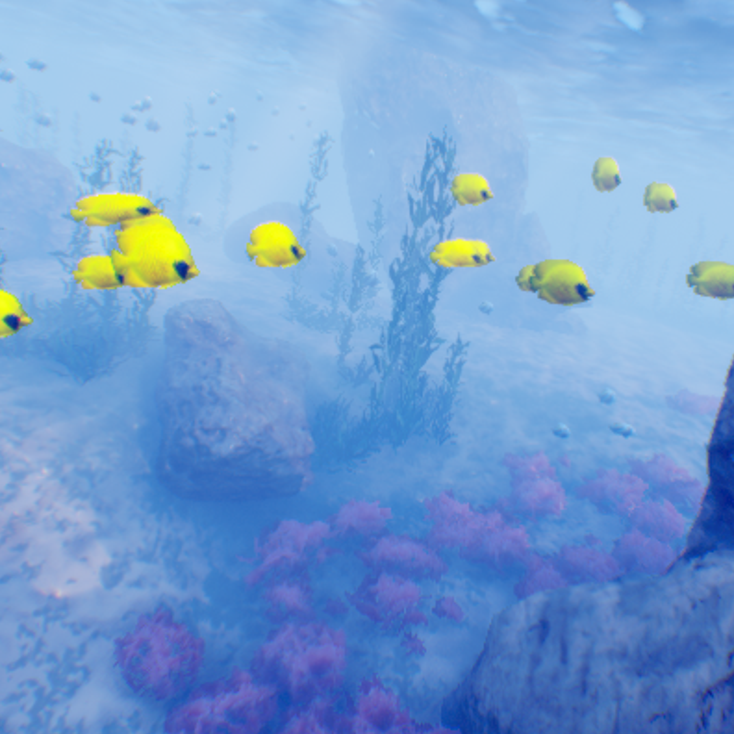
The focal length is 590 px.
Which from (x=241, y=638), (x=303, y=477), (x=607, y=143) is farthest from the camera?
(x=607, y=143)

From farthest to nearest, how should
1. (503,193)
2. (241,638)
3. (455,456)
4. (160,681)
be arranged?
(503,193), (455,456), (241,638), (160,681)

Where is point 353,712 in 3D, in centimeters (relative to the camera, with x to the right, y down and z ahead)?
(-14, 525, 1001)

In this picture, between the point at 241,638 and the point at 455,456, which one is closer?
the point at 241,638

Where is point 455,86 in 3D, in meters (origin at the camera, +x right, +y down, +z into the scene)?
(4.69, -14.90, 29.46)

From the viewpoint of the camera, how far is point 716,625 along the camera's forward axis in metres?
6.52

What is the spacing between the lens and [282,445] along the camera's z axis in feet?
46.6

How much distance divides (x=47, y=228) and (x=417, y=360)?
1863 centimetres

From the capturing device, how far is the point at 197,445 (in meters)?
13.4

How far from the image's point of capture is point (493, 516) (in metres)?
14.3

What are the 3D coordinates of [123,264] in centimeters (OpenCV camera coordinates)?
(-205, -91, 523)

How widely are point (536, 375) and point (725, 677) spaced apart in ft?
55.2

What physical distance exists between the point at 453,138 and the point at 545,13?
10771mm

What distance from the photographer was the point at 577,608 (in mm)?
8080

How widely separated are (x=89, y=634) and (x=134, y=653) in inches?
31.0

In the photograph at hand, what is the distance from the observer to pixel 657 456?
16.2 m

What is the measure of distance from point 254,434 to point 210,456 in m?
1.01

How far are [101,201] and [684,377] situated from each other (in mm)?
27115

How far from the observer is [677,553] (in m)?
8.08

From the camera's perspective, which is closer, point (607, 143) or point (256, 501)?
point (256, 501)

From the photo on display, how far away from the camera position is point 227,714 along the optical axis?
994 centimetres

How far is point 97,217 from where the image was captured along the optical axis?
557cm

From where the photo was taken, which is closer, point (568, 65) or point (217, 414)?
point (217, 414)
